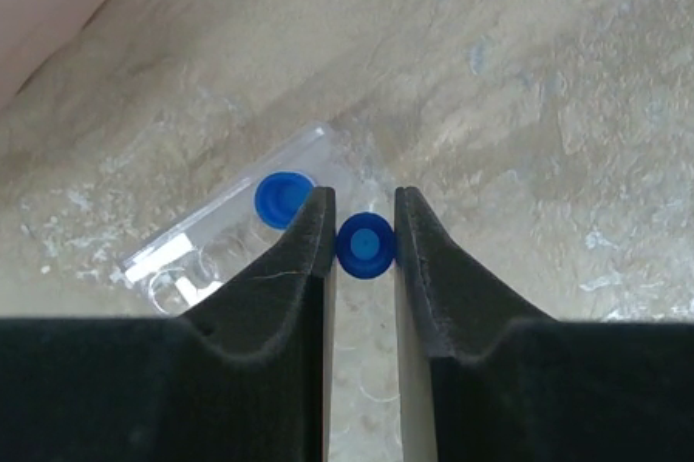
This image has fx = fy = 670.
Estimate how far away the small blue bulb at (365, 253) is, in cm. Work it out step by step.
Actual span ≈ 1.4 cm
Opposite edges: (365, 212), (365, 278)
Span in pixels = 278 − 212 = 66 px
Distance = focal length × actual span ÷ span in pixels = 670 × 1.4 ÷ 66 = 14.2 cm
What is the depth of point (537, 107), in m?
0.234
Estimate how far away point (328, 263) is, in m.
0.106
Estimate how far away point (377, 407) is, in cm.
23.4
